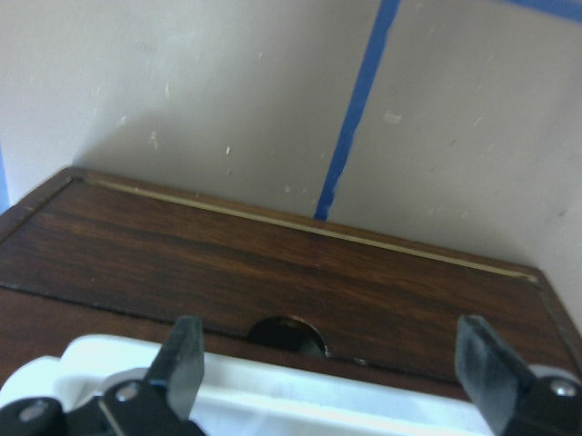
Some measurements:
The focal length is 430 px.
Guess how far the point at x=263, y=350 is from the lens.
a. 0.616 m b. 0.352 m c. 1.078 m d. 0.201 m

d.

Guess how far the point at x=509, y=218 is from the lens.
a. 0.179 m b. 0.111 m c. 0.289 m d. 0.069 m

c.

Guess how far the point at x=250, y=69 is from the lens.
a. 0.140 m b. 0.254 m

b.

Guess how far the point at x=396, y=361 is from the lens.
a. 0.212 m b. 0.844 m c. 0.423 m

a.

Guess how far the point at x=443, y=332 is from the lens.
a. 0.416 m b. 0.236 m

b.

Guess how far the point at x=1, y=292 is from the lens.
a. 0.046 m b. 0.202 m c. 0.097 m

b.

